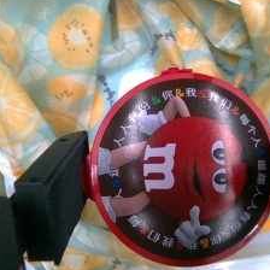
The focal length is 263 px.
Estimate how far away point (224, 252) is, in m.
0.086
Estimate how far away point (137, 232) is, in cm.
8.5
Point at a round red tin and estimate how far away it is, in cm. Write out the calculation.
Position in the image: (181, 169)
Opposite edges: (142, 255), (228, 84)
Size in pixels = sqrt((228 - 142)^2 + (255 - 84)^2) = 191 px
True size: about 6.3 cm
Distance from the camera = focal length * true size / size in pixels = 263 * 6.3 / 191 = 8.7 cm
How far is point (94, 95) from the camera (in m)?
0.214
